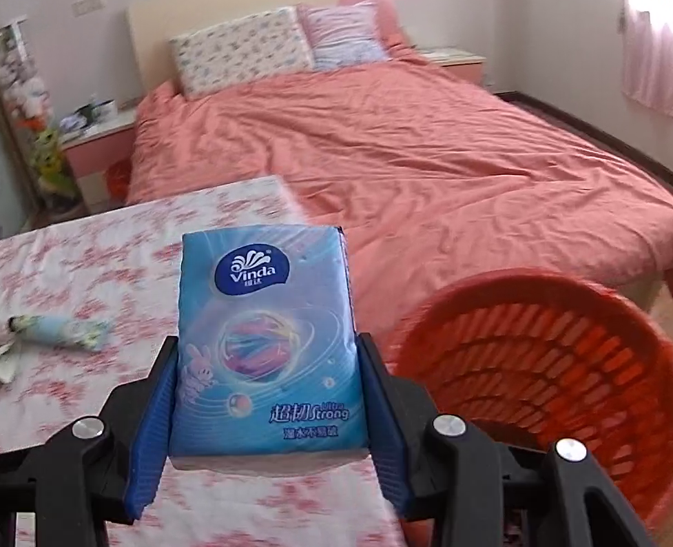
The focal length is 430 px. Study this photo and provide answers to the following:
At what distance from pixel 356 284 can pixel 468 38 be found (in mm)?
2583

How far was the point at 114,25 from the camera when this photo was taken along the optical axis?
180.5cm

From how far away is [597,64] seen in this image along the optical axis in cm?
209.7

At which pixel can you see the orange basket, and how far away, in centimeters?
(547,377), 43.5 centimeters

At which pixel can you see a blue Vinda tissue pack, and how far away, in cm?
(265, 329), 10.9 cm

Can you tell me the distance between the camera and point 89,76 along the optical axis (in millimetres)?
1910

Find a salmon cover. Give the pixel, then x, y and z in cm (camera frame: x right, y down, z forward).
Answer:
(410, 164), at (21.4, -30.4, 117.5)

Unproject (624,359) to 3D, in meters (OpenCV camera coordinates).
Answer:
(0.285, 0.088, 0.343)

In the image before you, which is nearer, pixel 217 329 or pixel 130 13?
pixel 217 329

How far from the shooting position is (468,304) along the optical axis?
0.397 metres

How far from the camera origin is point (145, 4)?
1757 millimetres

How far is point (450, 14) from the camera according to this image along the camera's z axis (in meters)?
2.416

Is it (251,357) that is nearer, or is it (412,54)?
(251,357)

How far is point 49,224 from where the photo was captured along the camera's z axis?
2027 millimetres

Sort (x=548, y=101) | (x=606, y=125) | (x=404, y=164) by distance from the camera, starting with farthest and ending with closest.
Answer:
(x=548, y=101)
(x=606, y=125)
(x=404, y=164)

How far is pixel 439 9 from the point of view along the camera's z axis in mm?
2377

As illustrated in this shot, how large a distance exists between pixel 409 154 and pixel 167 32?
1568 millimetres

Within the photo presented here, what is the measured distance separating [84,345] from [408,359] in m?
0.288

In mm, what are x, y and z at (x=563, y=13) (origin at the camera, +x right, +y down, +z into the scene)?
(1589, -1640, 2148)

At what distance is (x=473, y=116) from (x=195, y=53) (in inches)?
54.07
